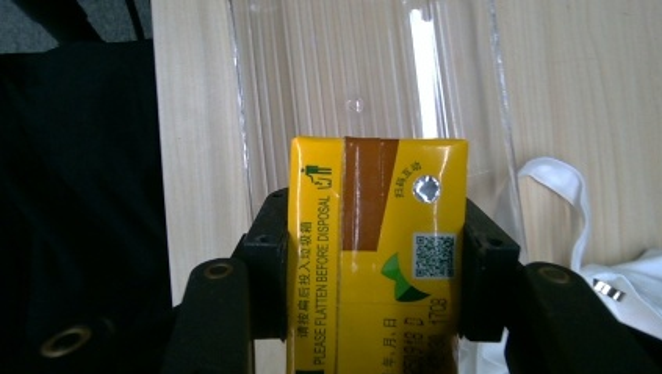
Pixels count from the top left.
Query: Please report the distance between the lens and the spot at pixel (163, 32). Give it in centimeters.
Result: 26.2 centimeters from the camera.
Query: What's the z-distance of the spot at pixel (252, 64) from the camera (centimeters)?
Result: It's 26.6 centimeters away.
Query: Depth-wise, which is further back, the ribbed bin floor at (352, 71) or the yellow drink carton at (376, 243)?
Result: Looks like the ribbed bin floor.
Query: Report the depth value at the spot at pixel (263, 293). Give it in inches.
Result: That's 2.9 inches.
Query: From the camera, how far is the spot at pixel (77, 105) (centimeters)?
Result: Estimated at 27.8 centimeters.
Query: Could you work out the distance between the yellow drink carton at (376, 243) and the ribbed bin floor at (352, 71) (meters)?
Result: About 0.223 meters, straight-line.
